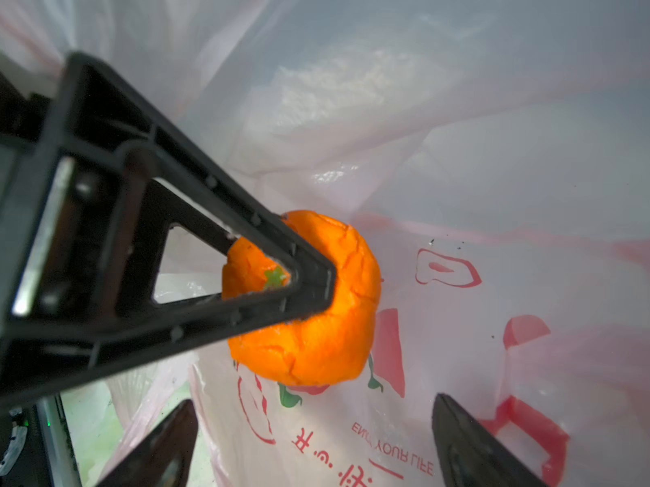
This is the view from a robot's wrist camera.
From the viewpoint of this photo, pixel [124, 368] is 2.3 inches away.
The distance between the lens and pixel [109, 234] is 2.4 inches.
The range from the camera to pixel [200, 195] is 2.6 inches.
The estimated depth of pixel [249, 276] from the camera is 3.9 inches.
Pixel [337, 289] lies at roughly 3.5 inches from the camera.
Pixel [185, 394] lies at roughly 9.6 inches from the camera.
